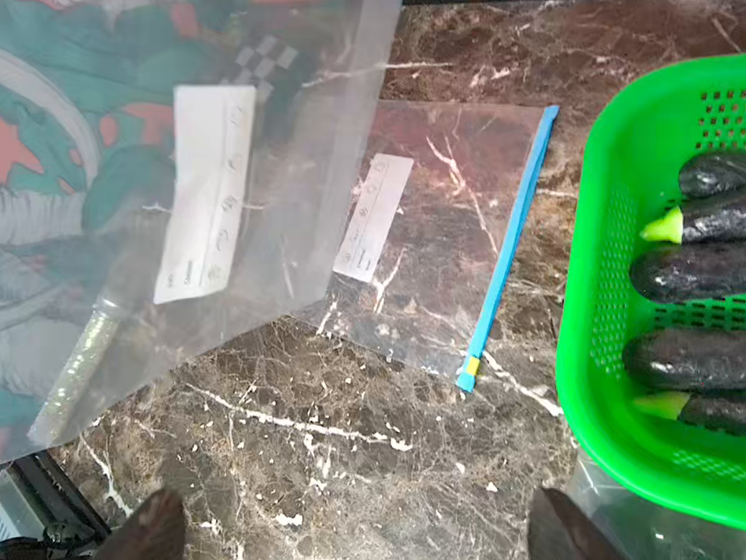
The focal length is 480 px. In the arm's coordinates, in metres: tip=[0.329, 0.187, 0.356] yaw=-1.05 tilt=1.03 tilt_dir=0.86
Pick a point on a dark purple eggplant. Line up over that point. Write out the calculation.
Dark purple eggplant: at (713, 269)
Where the gripper would land: (576, 510)
Gap right in the picture ≈ 0.120 m
Gap up in the picture ≈ 0.136 m
Picture right, in the arm's axes = (cos(yaw), sin(yaw)) = (cos(-1.05), sin(-1.05)) = (0.498, -0.867)
Picture up, in the arm's axes = (-sin(yaw), cos(yaw)) = (0.867, 0.498)
Move = gap right * picture right + gap up * picture up = 0.120 * (0.498, -0.867) + 0.136 * (0.867, 0.498) = (0.178, -0.036) m
Target = tip + move = (0.329, 0.187) + (0.178, -0.036) = (0.507, 0.151) m
Distance to move = sqrt(0.178^2 + (-0.036)^2) = 0.182 m
Lined up before moving (within 0.02 m)? 0.182 >= 0.02, so no
